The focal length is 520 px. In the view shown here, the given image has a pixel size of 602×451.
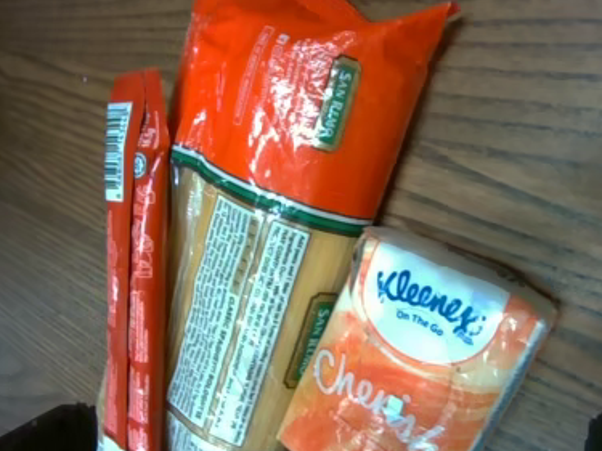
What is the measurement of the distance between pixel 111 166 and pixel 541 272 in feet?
0.450

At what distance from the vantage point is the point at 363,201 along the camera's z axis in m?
0.149

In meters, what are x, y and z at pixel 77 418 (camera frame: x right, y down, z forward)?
(-0.039, 0.034, 0.093)

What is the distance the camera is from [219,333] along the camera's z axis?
0.162m

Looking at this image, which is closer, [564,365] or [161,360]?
[564,365]

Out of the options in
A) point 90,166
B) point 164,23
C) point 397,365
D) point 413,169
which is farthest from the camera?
point 90,166

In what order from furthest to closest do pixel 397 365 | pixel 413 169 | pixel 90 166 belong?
pixel 90 166 → pixel 413 169 → pixel 397 365

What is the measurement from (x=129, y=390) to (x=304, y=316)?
0.066m

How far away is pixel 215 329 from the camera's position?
162 mm

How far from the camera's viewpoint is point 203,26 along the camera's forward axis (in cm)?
16.0

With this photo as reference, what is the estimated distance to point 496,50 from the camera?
0.143 m

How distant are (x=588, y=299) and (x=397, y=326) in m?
0.051

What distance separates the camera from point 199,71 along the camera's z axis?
6.24 inches

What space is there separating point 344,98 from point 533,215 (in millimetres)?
60

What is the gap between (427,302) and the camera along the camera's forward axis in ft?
0.412

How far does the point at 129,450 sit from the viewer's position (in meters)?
0.174

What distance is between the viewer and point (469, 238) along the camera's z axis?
148 mm

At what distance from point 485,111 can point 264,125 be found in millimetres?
63

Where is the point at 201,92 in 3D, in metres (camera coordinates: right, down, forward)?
(-0.029, -0.040, 0.159)

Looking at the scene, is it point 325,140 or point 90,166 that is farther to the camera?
point 90,166

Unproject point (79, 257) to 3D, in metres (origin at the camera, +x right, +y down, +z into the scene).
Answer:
(-0.107, 0.016, 0.260)

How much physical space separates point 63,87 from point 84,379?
0.470 ft

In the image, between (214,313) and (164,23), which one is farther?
(164,23)
